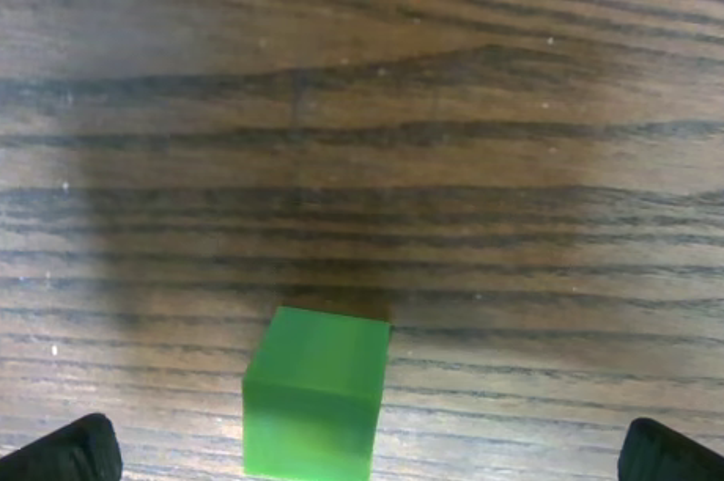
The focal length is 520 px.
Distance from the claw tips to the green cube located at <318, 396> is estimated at 1.6cm.
